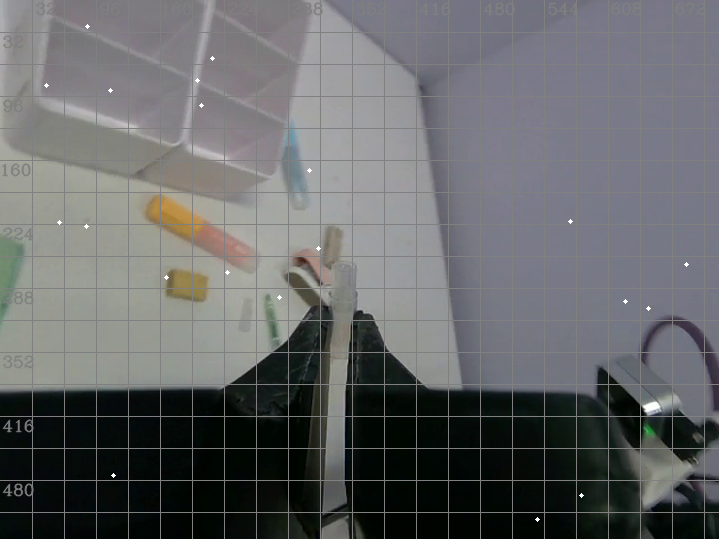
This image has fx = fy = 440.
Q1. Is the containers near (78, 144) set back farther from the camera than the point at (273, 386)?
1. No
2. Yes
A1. 2. Yes

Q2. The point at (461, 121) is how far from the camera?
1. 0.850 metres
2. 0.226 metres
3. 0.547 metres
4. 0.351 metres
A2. 1. 0.850 metres

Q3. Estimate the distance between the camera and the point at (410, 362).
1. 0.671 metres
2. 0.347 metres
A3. 1. 0.671 metres

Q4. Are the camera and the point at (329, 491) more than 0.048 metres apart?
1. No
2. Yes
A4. 2. Yes

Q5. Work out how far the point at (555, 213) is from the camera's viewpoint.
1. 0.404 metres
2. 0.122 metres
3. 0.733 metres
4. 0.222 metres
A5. 3. 0.733 metres

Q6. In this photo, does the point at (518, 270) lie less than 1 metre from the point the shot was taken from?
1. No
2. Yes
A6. 2. Yes

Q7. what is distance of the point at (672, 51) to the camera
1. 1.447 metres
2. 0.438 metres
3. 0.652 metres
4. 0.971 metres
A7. 3. 0.652 metres

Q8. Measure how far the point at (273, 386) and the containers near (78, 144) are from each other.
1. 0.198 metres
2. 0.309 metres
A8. 2. 0.309 metres

